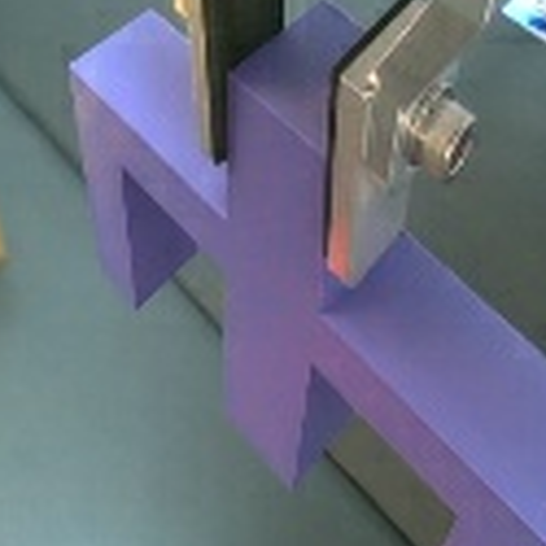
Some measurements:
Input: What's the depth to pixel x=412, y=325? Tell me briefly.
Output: 15.5 cm from the camera.
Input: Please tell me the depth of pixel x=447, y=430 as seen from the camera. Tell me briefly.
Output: 14.2 cm or so.
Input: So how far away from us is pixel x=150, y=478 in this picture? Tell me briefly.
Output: Close to 40.1 cm.
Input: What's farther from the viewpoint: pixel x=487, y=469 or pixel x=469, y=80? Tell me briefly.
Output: Pixel x=469, y=80 lies farther out.
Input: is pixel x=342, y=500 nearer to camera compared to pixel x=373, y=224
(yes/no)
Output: no
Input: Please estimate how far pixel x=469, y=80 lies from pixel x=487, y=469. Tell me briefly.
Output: Around 26.1 cm, point to point.
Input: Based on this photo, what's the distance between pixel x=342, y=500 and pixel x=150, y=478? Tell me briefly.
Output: Around 11.5 cm, point to point.
